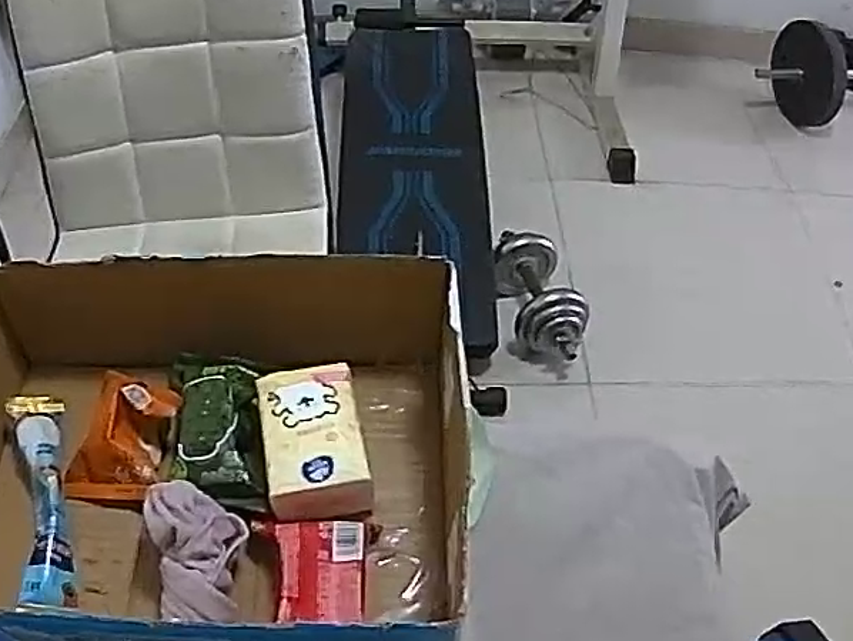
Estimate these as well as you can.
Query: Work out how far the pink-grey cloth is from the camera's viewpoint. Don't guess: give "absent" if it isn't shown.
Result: 0.498 m
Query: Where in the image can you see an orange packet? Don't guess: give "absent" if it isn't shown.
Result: (124, 448)
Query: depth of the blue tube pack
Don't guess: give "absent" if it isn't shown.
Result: 0.540 m
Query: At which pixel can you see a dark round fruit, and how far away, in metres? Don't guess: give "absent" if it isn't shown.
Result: absent
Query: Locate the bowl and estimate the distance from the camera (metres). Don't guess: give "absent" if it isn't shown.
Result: absent
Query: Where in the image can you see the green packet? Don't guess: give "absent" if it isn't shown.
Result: (213, 430)
